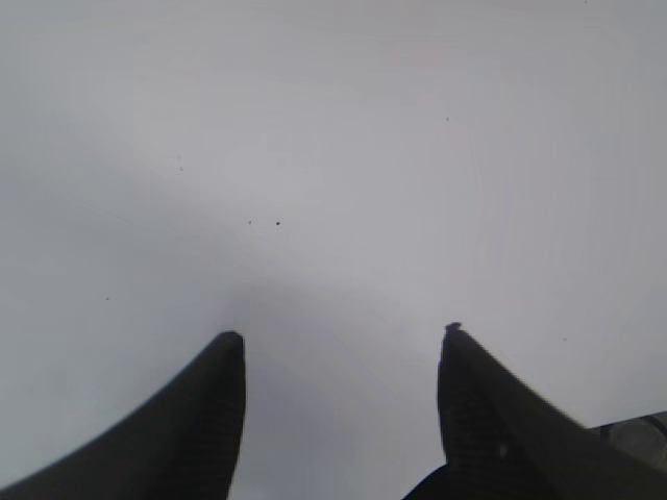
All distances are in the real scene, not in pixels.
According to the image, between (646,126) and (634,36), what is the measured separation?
45 mm

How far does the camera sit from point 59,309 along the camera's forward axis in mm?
210

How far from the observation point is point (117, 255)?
21.3cm

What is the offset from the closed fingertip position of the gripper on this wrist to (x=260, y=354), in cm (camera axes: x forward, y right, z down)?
(10.7, -3.5, 2.2)

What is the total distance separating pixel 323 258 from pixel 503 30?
138 mm

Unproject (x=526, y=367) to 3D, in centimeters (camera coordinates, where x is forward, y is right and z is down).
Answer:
(25.6, 9.6, 6.7)

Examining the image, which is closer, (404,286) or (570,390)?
(404,286)

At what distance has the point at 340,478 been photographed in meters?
0.239

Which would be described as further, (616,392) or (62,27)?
(616,392)

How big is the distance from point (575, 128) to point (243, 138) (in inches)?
6.38

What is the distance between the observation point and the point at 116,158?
211 mm

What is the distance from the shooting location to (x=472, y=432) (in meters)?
0.097

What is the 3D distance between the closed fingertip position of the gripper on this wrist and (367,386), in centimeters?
12.6

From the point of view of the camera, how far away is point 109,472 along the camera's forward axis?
0.218 ft

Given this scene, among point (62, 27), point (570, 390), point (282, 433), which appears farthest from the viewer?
point (570, 390)

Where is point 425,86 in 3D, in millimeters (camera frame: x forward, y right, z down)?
(238, 43, -67)

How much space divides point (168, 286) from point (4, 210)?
69 millimetres

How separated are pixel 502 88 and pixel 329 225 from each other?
10.6 centimetres

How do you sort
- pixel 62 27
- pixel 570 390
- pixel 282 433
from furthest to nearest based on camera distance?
pixel 570 390, pixel 282 433, pixel 62 27

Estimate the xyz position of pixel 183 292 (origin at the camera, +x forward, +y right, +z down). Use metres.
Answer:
(0.220, -0.064, 0.025)

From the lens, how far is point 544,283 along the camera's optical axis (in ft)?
0.839

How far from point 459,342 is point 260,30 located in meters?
0.166

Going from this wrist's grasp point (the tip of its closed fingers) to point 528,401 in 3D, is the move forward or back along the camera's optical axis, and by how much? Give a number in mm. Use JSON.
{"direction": "back", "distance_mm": 33}

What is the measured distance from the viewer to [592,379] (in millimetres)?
264

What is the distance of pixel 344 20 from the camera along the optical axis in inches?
8.99

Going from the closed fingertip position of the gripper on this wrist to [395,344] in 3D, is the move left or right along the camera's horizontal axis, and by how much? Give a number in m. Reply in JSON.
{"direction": "right", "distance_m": 0.027}

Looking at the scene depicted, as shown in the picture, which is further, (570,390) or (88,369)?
(570,390)
